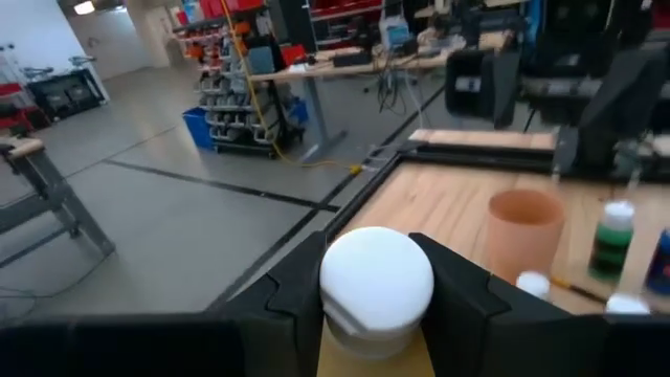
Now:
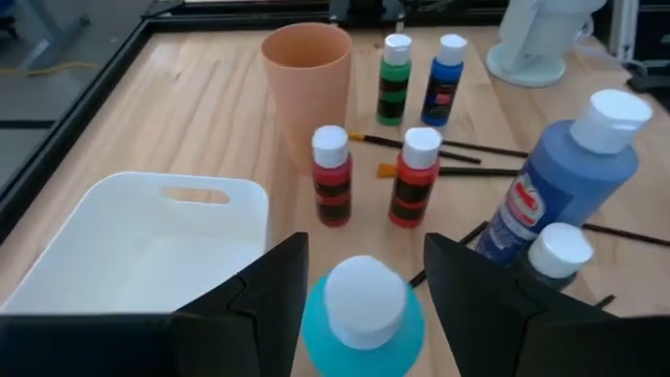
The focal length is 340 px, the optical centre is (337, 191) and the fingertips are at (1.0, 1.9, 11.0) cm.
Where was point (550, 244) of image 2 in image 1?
out of view
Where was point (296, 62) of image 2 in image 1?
[514, 218]
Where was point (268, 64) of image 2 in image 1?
[489, 216]
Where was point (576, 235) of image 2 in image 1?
out of view
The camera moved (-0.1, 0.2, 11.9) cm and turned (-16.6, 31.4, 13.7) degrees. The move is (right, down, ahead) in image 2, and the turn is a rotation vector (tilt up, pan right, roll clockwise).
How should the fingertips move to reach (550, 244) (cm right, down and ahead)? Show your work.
Same point in image 1: out of view, so can't triangulate
Estimated depth ~ 19.5 cm
Right of the camera = (x - centre x) * depth / focal length = (550 - 337) * 19.5 / 340 = 12.2 cm
Down from the camera = (y - centre y) * depth / focal length = (244 - 191) * 19.5 / 340 = 3.0 cm
From the fingertips = (right, down, depth) - fingertips = (12.2, 3.0, 19.5) - (1.0, 1.9, 11.0) = (11.2, 1.1, 8.5) cm
If I closed now, would that point be between the fingertips? no
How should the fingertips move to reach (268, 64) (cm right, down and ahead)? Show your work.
Same point in image 1: (489, 216)
Lens distortion: small
Without the rotation = (489, 216) rotated by (16.6, -31.4, -13.7) degrees = (285, 104)
Parallax in y = 104 - 64 = 40 px
Pixels from centre = 104 - 191 = -87 px
Depth = (focal length * move down - pixels from centre * move ahead) / parallax = (340 * 0.2 - (-87) * 11.9) / 40 = (68 - (-1035.3)) / 40 = 1103.3 / 40 = 27.6 cm
Right of the camera = (x - centre x) * depth / focal length = (268 - 337) * 27.6 / 340 = -5.6 cm
Down from the camera = (y - centre y) * depth / focal length = (64 - 191) * 27.6 / 340 = -10.3 cm
From the fingertips = (right, down, depth) - fingertips = (-5.6, -10.3, 27.6) - (1.0, 1.9, 11.0) = (-6.6, -12.2, 16.6) cm
If I closed now, would that point be between the fingertips? no
